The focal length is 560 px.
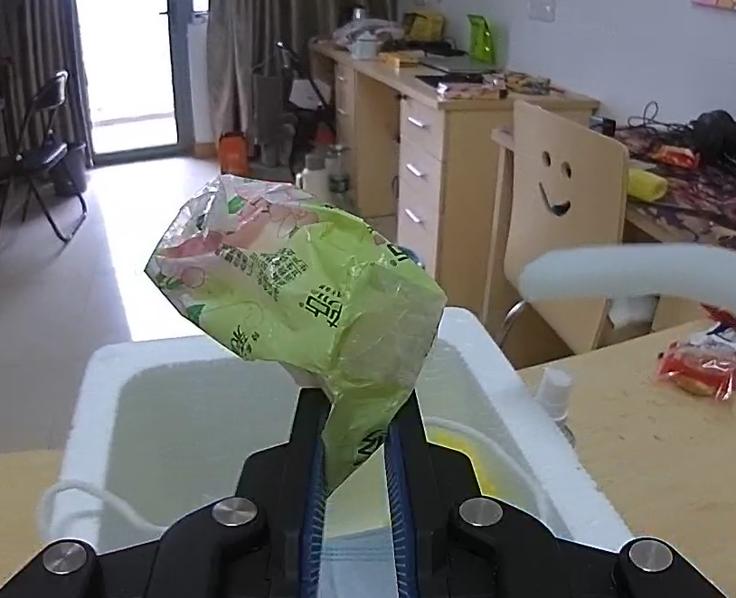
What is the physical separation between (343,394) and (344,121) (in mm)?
2627

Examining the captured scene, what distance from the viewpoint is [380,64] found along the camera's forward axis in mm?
2161

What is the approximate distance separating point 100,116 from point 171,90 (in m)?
0.502

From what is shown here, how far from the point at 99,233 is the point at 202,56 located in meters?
1.453

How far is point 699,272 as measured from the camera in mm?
117

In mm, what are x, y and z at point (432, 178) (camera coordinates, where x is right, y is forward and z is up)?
(199, 1671, 367)

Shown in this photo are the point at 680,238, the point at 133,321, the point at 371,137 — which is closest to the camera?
the point at 680,238

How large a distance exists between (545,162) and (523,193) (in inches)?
4.78

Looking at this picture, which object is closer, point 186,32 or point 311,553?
point 311,553

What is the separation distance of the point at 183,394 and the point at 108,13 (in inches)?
140.07

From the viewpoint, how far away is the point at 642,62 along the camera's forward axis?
1.382 meters

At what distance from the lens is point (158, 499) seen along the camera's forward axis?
0.209 metres

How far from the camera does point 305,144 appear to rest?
115.46 inches

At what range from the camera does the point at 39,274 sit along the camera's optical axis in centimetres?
207.0

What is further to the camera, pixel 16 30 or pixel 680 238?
pixel 16 30

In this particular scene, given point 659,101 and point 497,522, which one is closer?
point 497,522

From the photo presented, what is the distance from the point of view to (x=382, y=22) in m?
2.609

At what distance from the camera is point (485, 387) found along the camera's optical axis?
0.700ft

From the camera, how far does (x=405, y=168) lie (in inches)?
74.53

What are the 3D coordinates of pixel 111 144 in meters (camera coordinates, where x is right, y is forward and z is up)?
(-1.690, 3.291, 1.002)

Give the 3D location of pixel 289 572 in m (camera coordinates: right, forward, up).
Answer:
(-0.011, 0.074, -0.040)

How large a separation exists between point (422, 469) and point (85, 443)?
0.462 feet

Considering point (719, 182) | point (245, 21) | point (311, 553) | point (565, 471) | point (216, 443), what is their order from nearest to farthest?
point (311, 553)
point (565, 471)
point (216, 443)
point (719, 182)
point (245, 21)
